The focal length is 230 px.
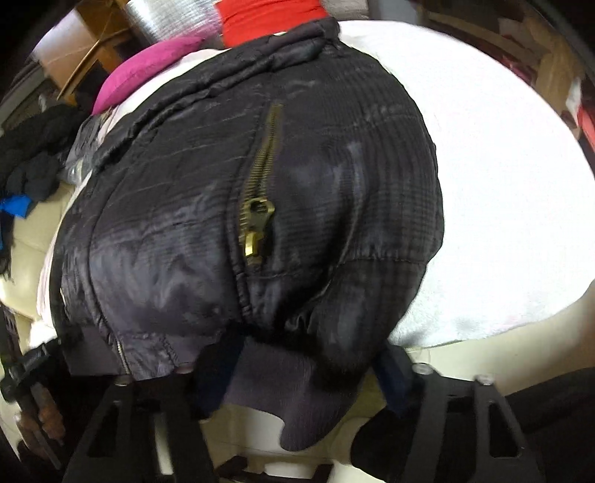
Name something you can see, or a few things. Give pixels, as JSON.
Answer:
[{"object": "magenta pillow", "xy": [149, 71]}]

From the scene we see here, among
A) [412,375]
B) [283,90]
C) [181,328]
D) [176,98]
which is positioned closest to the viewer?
[412,375]

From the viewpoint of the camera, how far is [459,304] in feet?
0.400

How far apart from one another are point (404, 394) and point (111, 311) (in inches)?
8.58

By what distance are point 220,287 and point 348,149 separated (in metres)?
0.093

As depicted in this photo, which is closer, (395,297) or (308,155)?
(395,297)

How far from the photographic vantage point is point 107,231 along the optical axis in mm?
131

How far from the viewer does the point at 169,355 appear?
6.01 inches

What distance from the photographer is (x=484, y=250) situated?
0.116m

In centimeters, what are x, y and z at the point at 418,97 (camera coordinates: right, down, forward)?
(10.6, -14.9, 14.6)

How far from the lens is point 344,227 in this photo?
0.096 meters

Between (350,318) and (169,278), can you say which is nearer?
(350,318)

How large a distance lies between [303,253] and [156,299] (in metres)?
0.099

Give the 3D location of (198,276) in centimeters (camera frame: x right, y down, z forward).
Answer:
(-5.4, 0.8, 11.1)

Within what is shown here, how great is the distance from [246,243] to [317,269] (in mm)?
33

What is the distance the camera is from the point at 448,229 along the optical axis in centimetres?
12.4

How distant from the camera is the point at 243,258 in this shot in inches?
4.07

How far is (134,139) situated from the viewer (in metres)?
0.241
